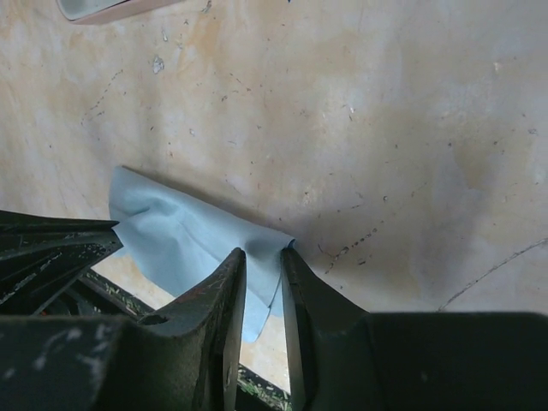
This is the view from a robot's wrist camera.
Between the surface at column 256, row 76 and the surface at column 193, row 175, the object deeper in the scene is the surface at column 193, row 175.
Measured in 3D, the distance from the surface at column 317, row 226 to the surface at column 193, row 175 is 7.5 cm.
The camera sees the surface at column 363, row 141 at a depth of 11.8 cm.
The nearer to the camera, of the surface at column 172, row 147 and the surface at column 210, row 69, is the surface at column 210, row 69.
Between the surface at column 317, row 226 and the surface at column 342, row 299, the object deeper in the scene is the surface at column 317, row 226.
